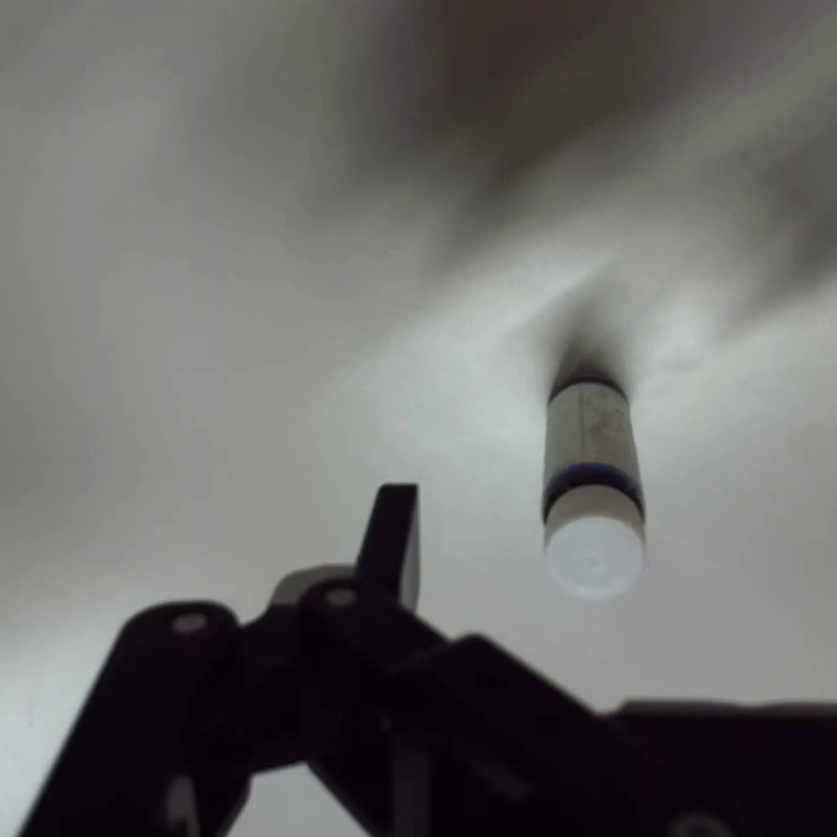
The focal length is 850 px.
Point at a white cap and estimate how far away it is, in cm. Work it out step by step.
Location: (594, 521)
Opposite edges: (595, 485), (595, 599)
Apparent size = 599 - 485 = 114 px
Physical size ≈ 2.4 cm
Depth = focal length * physical size / apparent size = 850 * 2.4 / 114 = 17.9 cm
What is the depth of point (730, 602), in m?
0.271
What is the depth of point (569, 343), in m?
0.241
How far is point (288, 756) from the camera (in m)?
0.116
